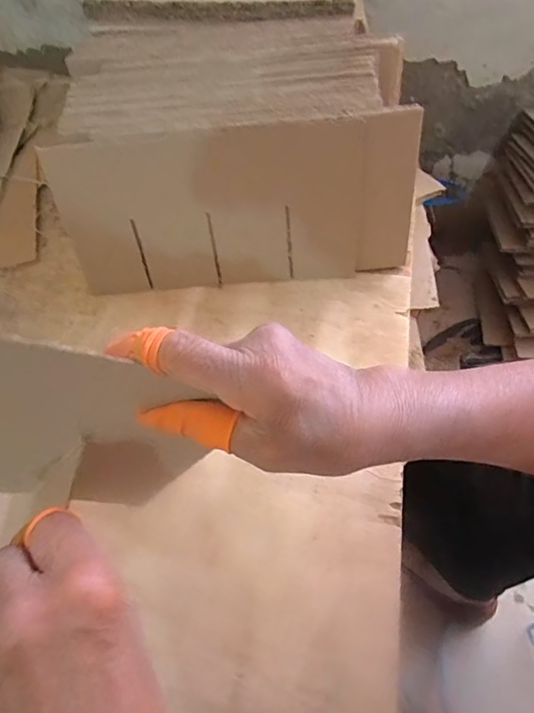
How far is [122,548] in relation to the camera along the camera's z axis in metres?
0.460

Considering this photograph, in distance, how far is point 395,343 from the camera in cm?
52.9

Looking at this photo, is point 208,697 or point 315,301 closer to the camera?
point 208,697

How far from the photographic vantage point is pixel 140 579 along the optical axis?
17.35 inches

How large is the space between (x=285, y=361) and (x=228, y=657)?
300 mm

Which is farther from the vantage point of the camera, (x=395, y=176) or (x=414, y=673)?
(x=414, y=673)

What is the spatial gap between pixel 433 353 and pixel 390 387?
2.271 feet

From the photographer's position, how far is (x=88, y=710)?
0.568 ft

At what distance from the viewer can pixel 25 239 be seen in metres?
0.649

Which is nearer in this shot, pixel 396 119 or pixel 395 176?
pixel 396 119

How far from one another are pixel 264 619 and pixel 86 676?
26.1 centimetres

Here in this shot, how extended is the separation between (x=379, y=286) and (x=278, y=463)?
1.241 feet

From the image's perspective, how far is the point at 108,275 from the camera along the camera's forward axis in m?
0.580

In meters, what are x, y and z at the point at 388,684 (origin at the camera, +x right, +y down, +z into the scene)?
(0.091, 0.245, 0.373)

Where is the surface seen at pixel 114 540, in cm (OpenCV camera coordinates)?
(-14.2, 17.1, 46.6)

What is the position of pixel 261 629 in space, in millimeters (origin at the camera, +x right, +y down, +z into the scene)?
(-4, 220, 404)

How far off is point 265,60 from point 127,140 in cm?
16.8

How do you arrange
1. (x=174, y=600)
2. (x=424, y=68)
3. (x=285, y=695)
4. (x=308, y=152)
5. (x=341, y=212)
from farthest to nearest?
(x=424, y=68) > (x=341, y=212) > (x=308, y=152) > (x=174, y=600) > (x=285, y=695)

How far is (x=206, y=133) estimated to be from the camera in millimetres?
461

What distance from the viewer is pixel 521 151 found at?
30.55 inches

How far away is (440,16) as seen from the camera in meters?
0.679

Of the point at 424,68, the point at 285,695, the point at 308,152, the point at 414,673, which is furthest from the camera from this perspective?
the point at 424,68
